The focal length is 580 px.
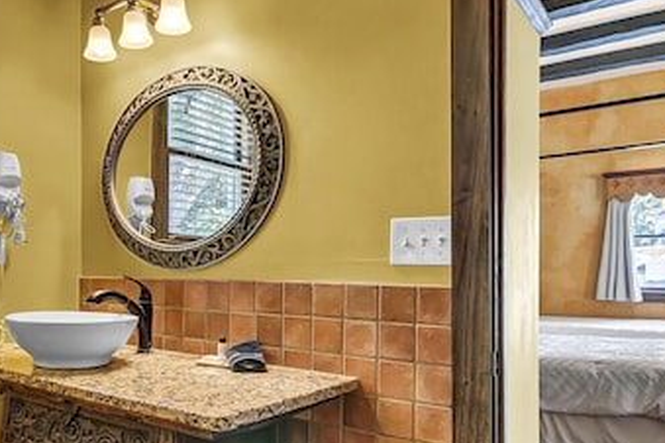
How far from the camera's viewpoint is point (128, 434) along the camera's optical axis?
1299 mm

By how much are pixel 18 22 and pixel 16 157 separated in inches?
20.4

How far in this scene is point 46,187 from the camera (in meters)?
2.09

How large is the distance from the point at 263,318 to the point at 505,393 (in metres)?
0.69

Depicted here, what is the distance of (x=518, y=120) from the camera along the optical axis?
2.09 m

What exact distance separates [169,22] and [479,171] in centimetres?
106

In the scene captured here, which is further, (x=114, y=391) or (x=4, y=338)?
(x=4, y=338)

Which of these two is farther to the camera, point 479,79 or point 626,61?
point 626,61

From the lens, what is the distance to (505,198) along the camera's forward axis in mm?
1624

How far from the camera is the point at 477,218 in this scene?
1478mm

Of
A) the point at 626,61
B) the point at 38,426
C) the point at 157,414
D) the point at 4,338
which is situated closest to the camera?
the point at 157,414

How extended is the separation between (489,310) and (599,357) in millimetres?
2349

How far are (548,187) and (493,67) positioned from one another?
17.0ft

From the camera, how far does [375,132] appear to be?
1.65m

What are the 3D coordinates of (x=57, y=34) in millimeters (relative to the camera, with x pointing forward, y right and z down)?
(2195, -1085, -741)

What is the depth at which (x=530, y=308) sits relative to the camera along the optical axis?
215 cm

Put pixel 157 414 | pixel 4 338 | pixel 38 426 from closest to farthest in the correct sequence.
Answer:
1. pixel 157 414
2. pixel 38 426
3. pixel 4 338

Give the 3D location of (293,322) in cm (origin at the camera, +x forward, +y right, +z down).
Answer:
(169, -12, 30)

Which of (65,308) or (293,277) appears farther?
(65,308)

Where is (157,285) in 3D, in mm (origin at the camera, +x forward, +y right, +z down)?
(1963, -621, 226)

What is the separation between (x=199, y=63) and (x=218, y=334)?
916 millimetres

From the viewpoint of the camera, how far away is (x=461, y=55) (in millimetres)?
1542

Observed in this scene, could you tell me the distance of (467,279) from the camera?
1473 mm
